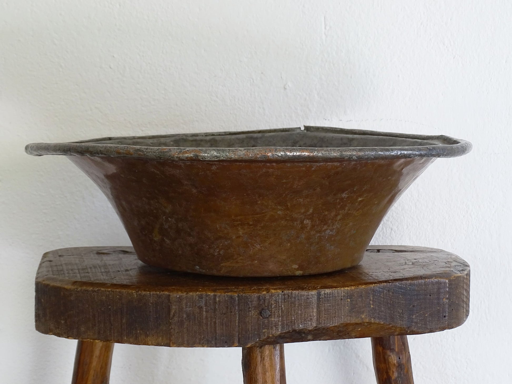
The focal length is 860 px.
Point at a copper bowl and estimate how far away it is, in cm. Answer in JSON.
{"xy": [256, 194], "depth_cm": 68.3}
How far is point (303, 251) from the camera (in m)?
0.72
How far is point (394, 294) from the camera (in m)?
0.72
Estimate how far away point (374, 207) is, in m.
0.74
